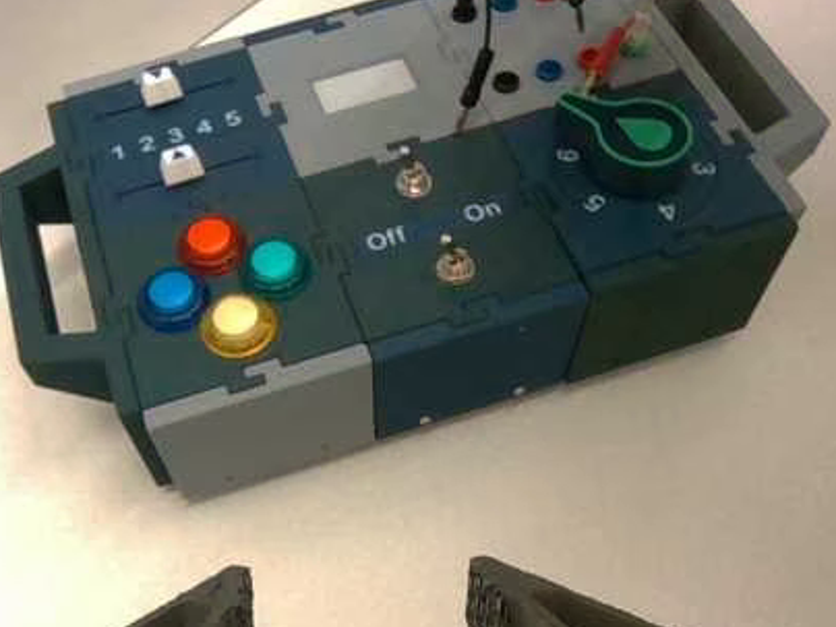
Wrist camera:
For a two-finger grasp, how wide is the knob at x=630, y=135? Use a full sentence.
A grasp on the knob at x=630, y=135 requires a jaw opening of about 5.8cm.
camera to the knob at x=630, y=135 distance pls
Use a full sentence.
The estimated depth of the knob at x=630, y=135 from the camera is 39.6cm.
